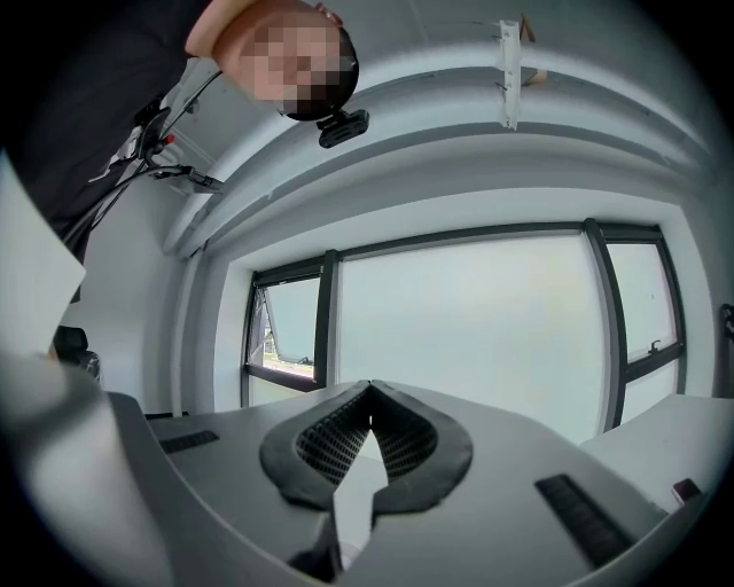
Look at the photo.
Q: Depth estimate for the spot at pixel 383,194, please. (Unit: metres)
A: roughly 0.747 m
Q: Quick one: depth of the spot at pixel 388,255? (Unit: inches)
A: roughly 41.4 in
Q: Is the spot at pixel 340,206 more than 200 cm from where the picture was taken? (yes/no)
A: no
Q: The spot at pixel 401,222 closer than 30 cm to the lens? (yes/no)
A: no
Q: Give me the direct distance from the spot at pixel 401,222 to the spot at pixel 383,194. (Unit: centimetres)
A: roughly 16.8 cm
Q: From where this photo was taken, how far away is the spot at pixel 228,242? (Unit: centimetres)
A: roughly 132.8 cm
